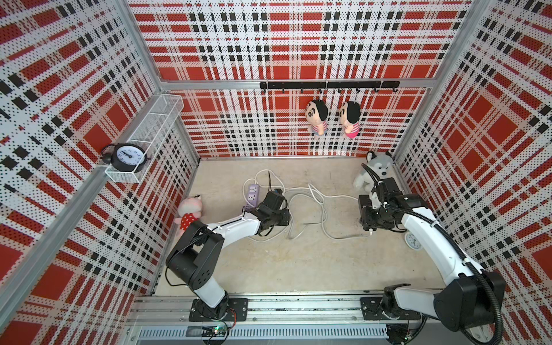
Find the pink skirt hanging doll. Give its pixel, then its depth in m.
(350, 113), 0.949 m
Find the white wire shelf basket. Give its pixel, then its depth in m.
(167, 109), 0.912 m
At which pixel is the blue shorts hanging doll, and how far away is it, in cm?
(316, 111), 92.5 cm
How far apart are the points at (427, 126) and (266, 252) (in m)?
0.95
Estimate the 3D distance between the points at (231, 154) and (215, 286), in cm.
83.1
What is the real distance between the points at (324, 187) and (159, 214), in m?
0.78
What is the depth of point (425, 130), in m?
1.02
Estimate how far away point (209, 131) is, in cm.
113.9
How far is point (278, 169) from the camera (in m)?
1.17
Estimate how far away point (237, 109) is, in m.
1.04
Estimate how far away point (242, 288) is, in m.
0.79
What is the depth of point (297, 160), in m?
1.29
